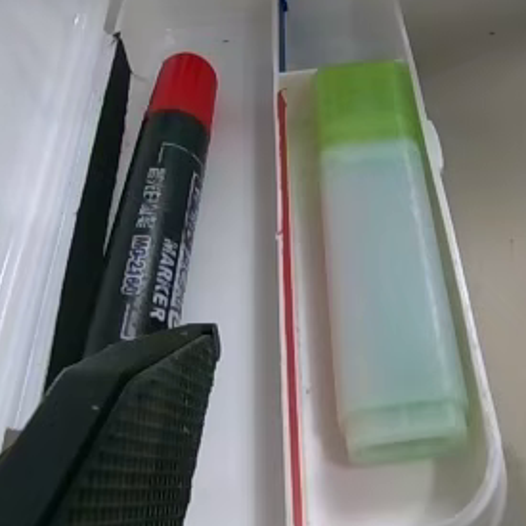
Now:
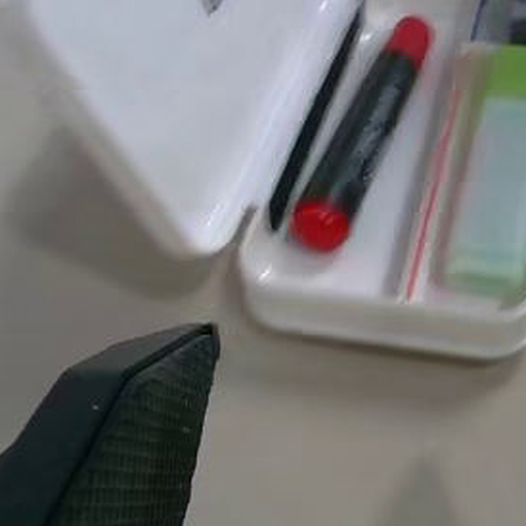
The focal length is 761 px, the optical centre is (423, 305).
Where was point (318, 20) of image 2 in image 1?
[57, 91]
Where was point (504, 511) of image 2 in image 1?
out of view
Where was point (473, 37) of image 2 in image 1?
[282, 65]
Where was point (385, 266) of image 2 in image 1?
[253, 462]
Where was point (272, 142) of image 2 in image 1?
[26, 310]
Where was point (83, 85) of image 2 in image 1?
out of view
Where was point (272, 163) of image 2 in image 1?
[33, 346]
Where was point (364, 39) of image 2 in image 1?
[129, 105]
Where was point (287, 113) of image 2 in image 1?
[41, 253]
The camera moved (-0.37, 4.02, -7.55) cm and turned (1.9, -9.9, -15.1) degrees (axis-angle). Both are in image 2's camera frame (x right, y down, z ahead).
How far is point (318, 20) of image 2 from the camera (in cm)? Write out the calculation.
In image 1: (57, 91)
Lens distortion: small
With the camera's turn undone = (57, 91) rotated by (-1.9, 9.9, 15.1) degrees = (268, 64)
Parallax in x = 268 - 318 = -50 px
Pixels from centre = 268 - 423 = -155 px
Depth = (focal length * move right - pixels from centre * move ahead) / parallax = (761 * (-0.37) - (-155) * (-7.55)) / (-50) = (-281.57 - 1170.25) / (-50) = -1451.82 / (-50) = 29.0 cm
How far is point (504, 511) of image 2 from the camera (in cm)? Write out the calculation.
In image 1: out of view, so can't triangulate
Estimated depth: about 18.4 cm
